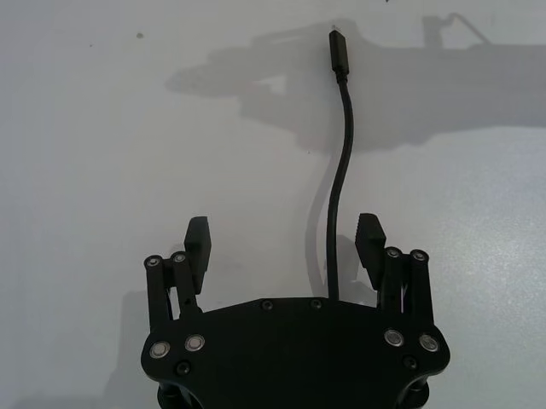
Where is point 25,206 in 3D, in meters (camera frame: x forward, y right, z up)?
(0.223, -0.166, -0.001)

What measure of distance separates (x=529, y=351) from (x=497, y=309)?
0.072 feet

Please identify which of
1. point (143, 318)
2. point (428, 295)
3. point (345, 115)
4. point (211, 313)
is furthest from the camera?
point (345, 115)

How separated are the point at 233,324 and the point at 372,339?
0.044m

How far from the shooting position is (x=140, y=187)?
216 millimetres

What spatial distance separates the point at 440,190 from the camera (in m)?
0.198

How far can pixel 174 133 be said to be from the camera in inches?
9.00

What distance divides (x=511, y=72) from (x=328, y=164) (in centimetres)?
14.4

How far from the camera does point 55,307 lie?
192mm

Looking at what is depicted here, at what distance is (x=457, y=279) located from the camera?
0.584ft

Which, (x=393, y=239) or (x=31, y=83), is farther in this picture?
(x=31, y=83)

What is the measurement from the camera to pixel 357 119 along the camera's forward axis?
8.68 inches

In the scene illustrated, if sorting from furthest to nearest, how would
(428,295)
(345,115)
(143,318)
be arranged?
(345,115) → (143,318) → (428,295)

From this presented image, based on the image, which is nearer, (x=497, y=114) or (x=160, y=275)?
(x=160, y=275)

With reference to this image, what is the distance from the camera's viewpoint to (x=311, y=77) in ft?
0.775

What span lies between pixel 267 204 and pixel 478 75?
170mm

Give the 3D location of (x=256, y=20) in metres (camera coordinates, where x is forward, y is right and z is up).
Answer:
(0.262, -0.012, 0.146)

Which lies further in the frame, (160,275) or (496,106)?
(496,106)

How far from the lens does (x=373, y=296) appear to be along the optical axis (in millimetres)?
181

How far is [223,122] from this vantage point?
22.9cm

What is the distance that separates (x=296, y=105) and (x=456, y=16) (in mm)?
143

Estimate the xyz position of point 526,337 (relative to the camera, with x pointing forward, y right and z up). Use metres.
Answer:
(0.165, 0.126, -0.066)

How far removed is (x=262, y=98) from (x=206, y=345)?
0.581 ft
